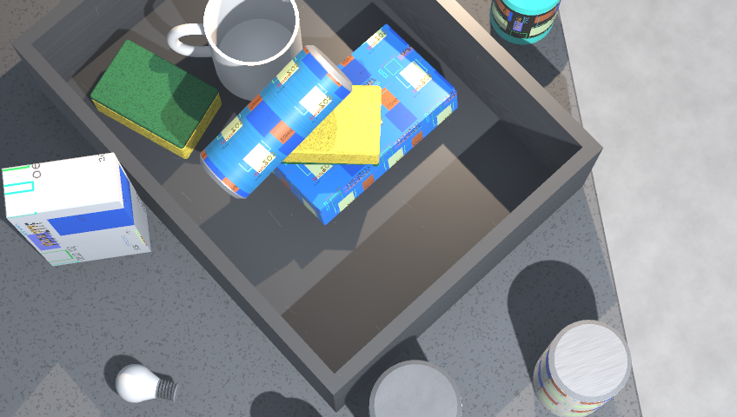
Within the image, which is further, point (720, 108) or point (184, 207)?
point (720, 108)

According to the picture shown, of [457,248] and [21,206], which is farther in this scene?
[457,248]

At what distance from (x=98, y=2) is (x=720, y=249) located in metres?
1.19

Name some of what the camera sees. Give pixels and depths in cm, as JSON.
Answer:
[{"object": "can", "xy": [275, 122], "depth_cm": 121.3}, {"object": "box", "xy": [76, 208], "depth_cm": 116.2}]

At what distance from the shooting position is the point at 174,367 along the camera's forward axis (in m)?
1.31

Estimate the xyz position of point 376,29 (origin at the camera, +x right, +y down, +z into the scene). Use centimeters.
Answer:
(0.8, -16.4, 138.1)

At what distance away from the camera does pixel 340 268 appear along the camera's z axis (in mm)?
1326

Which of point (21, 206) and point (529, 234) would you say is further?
point (529, 234)

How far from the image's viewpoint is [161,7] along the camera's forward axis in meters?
1.39

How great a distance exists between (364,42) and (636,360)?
0.93 metres

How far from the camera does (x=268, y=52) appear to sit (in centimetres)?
137.2

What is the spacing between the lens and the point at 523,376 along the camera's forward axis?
4.283ft

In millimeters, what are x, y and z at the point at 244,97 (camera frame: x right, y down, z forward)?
(-112, -100, 1360)

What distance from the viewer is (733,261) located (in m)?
2.18

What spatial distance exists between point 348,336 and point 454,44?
271 mm

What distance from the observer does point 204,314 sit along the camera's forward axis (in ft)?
4.33

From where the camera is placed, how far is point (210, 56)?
4.436ft

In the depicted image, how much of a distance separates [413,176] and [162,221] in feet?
0.75
